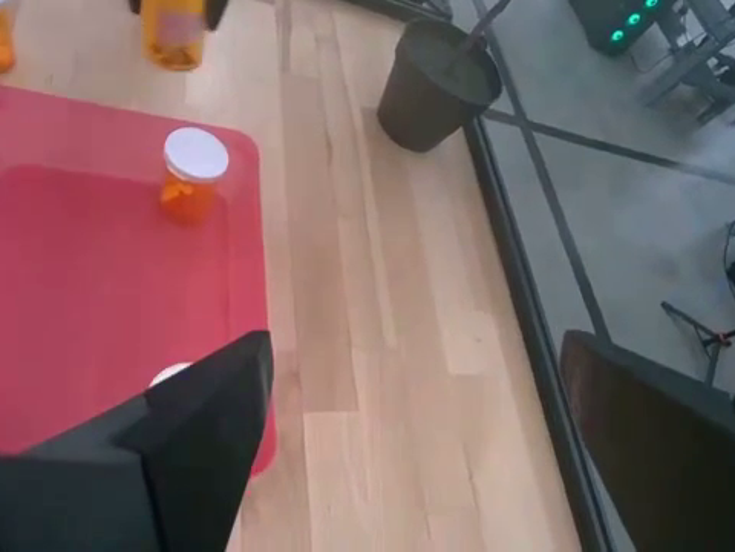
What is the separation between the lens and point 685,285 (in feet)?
7.621

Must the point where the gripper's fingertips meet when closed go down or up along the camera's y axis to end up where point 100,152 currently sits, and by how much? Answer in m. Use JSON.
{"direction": "up", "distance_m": 0.112}

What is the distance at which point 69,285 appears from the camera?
0.340 m

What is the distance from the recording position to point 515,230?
55.9 centimetres

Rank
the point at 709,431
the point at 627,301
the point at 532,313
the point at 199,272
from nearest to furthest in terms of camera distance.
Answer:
the point at 709,431 → the point at 199,272 → the point at 532,313 → the point at 627,301

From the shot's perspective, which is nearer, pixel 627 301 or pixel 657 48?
pixel 627 301

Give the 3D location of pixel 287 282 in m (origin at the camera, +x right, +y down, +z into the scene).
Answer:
(-0.068, 0.006, 0.420)

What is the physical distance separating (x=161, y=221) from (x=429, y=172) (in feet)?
1.001

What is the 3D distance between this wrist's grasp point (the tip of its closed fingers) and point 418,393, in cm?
33.2

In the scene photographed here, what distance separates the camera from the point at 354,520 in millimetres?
355

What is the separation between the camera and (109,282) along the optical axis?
1.157 ft

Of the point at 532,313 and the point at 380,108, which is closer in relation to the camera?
the point at 532,313

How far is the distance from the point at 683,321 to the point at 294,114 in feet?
7.327

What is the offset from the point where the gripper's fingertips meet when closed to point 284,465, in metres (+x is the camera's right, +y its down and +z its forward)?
(-0.068, 0.116, 0.241)

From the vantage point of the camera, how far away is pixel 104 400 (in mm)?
317

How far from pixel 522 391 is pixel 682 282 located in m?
2.276

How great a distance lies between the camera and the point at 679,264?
2.401 m

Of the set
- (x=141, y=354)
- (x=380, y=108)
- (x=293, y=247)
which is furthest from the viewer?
(x=380, y=108)

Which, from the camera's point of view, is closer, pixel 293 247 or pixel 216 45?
pixel 293 247

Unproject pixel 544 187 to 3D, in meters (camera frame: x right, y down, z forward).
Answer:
(0.781, -0.390, 2.195)

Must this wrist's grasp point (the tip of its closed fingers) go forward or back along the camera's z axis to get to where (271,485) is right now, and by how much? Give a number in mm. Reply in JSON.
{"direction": "forward", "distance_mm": 231}

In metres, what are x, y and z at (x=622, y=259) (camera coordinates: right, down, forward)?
(1.126, -0.072, 2.197)

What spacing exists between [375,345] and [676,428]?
1.202 feet

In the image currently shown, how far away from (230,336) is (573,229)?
2046 mm

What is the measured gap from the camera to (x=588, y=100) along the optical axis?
2.821 meters

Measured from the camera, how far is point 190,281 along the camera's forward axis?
0.381m

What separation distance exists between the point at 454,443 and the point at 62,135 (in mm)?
389
